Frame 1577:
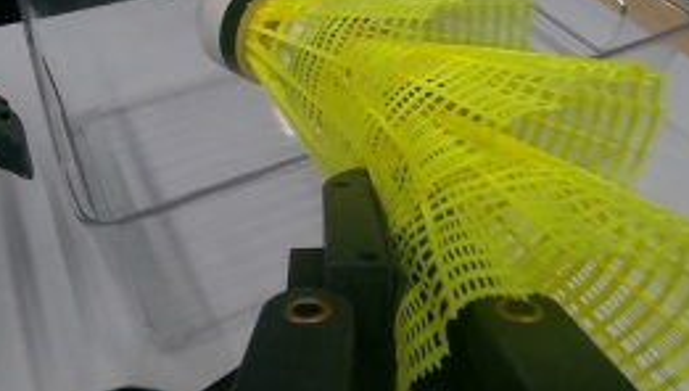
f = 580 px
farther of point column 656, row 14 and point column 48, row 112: point column 656, row 14
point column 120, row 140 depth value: 288 millimetres
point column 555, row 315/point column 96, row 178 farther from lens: point column 96, row 178
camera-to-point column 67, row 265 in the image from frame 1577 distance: 240 millimetres
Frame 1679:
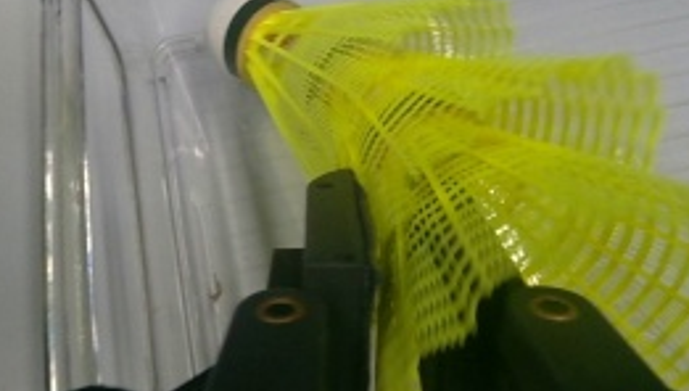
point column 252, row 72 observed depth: 144 millimetres
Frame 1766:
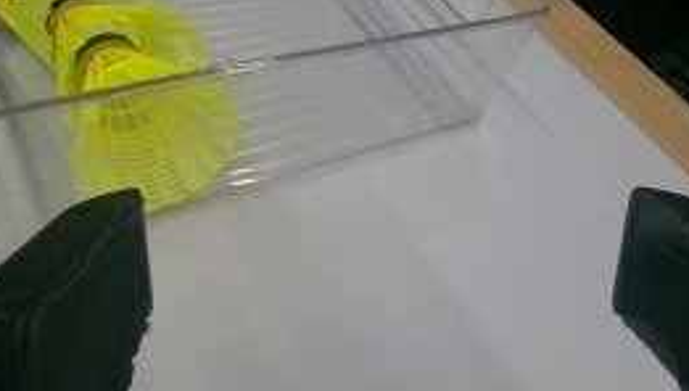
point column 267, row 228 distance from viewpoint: 248 millimetres
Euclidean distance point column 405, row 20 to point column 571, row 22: 155 millimetres
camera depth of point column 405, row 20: 369 millimetres
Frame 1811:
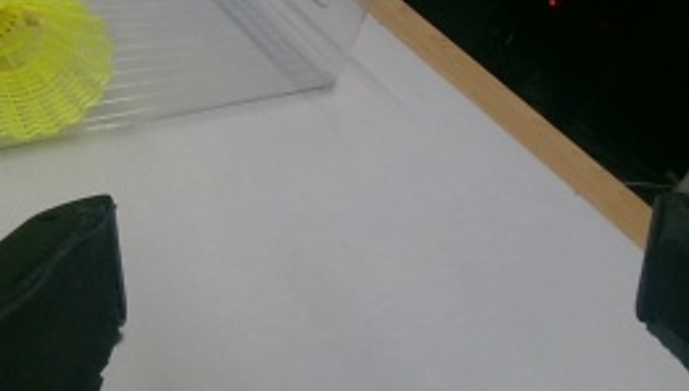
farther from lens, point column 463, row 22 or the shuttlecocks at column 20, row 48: point column 463, row 22
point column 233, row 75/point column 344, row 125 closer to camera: point column 233, row 75
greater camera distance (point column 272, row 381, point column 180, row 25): point column 180, row 25
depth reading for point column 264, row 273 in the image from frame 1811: 247 millimetres
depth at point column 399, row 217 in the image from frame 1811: 303 millimetres
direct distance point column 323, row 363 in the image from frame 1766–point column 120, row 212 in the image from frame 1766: 155 millimetres
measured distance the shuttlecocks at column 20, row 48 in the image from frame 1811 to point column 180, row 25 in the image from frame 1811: 65 millimetres
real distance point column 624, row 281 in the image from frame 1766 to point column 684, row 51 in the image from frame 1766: 1726 millimetres
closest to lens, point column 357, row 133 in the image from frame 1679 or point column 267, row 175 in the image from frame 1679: point column 357, row 133 in the image from frame 1679
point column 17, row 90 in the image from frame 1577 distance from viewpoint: 313 millimetres
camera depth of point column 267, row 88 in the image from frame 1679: 135 millimetres
